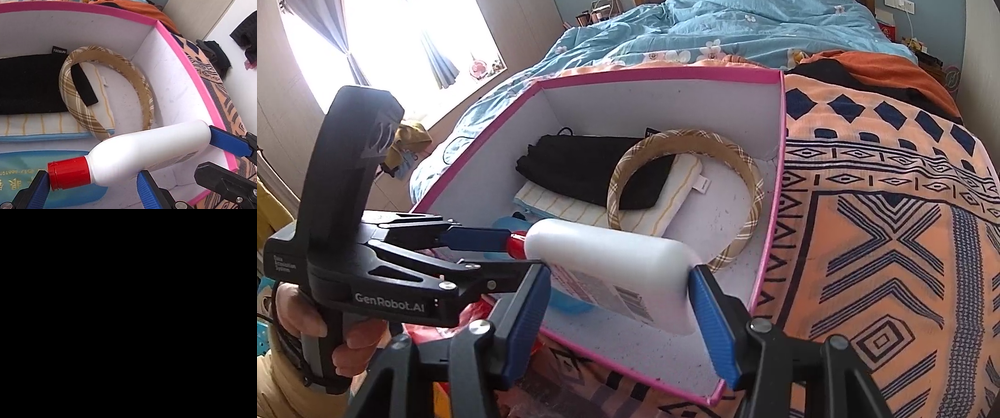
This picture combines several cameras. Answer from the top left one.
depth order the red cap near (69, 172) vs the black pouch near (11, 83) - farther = The black pouch.
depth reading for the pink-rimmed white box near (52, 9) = 171 millimetres.
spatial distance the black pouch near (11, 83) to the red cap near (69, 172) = 132 millimetres.
